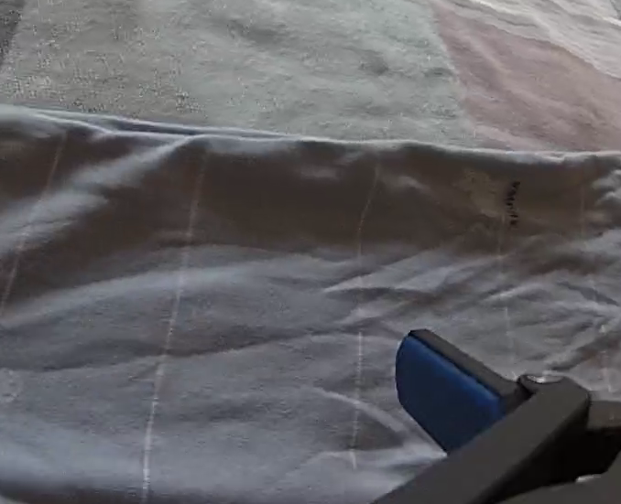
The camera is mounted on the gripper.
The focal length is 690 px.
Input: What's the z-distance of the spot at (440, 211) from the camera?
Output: I'd say 21.7 cm.
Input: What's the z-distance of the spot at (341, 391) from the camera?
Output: I'd say 17.4 cm.
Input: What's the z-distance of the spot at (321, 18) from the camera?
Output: I'd say 25.8 cm.
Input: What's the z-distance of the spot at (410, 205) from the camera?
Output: I'd say 21.1 cm.
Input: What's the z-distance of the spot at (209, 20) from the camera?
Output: I'd say 23.1 cm.
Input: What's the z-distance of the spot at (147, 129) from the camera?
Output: I'd say 19.1 cm.
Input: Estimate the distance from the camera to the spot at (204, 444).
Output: It's about 15.1 cm away.
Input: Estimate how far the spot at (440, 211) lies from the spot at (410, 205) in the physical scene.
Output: Somewhere around 1.2 cm.
